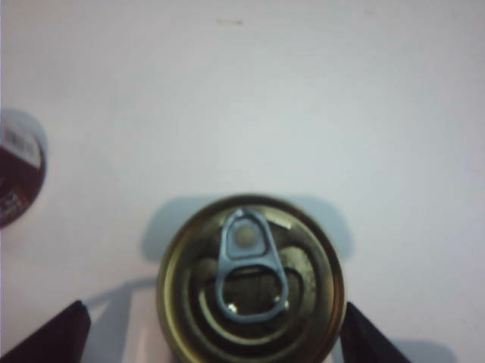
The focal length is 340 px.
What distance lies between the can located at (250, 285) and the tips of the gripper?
0.5 inches
